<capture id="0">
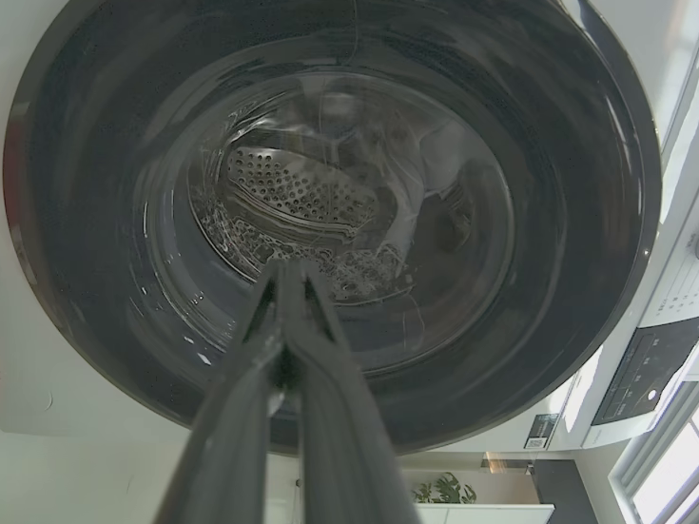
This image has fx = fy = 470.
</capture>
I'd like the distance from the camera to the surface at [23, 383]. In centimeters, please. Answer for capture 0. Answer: 44.8 centimeters
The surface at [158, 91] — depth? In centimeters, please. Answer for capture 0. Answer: 28.7 centimeters
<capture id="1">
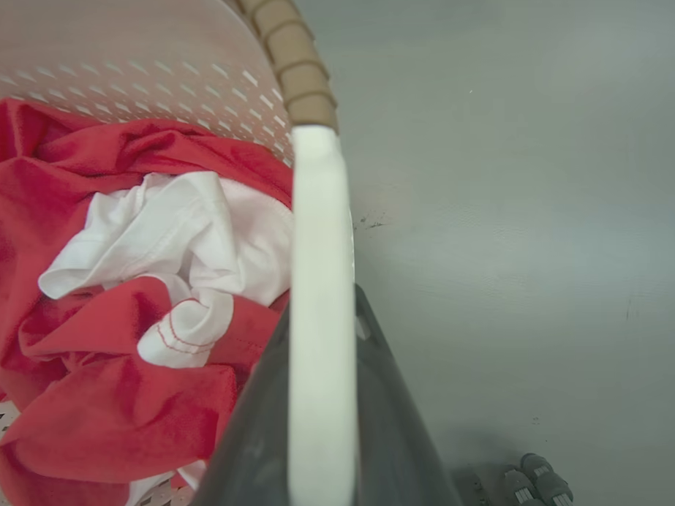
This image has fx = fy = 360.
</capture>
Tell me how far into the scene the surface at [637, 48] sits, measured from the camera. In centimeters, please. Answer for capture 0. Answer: 31.3 centimeters
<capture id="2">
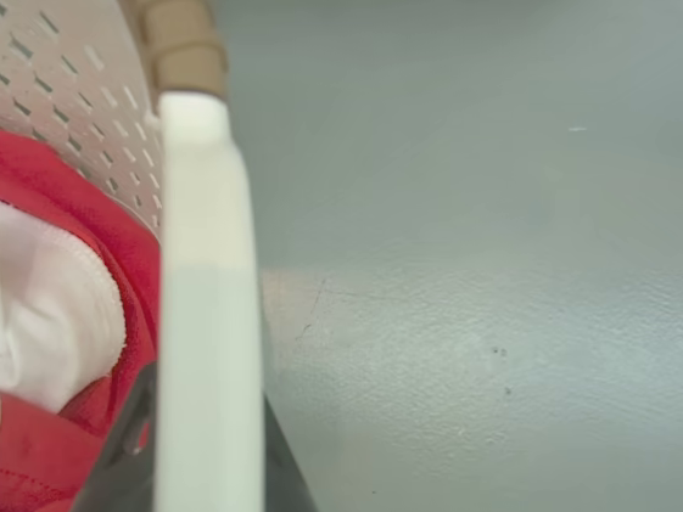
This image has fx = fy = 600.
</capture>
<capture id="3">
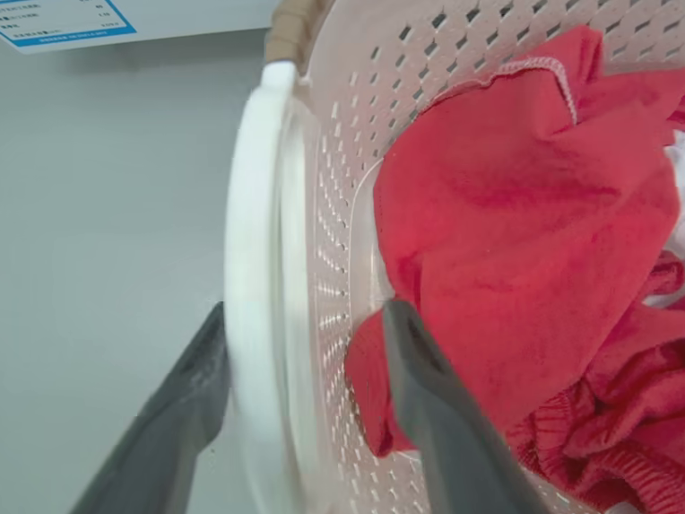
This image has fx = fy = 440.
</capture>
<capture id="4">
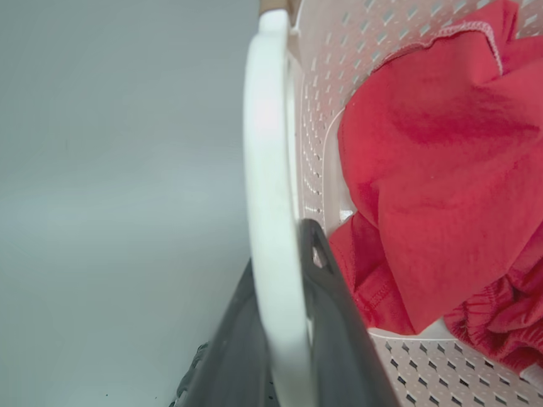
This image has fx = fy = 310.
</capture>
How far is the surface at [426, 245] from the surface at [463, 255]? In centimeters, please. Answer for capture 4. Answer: 1.8 centimeters
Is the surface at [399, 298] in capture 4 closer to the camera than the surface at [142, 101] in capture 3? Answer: yes
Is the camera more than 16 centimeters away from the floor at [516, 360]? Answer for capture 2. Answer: yes
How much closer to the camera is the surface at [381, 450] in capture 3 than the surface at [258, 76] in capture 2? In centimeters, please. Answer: 6.7 centimeters
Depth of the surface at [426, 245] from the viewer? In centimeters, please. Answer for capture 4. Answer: 14.3 centimeters
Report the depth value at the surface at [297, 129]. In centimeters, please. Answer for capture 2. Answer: 23.0 centimeters
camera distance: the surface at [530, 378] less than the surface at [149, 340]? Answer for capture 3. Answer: yes
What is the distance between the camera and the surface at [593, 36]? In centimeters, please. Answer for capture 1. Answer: 28.3 centimeters
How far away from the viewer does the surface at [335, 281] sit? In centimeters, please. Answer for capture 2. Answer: 22.1 centimeters
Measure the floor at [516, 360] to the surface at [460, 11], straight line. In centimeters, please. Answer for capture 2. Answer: 12.5 centimeters
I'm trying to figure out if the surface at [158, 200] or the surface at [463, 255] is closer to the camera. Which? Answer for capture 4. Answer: the surface at [463, 255]
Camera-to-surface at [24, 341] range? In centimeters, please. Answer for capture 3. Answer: 23.3 centimeters
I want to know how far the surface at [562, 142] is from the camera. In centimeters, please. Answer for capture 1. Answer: 30.1 centimeters
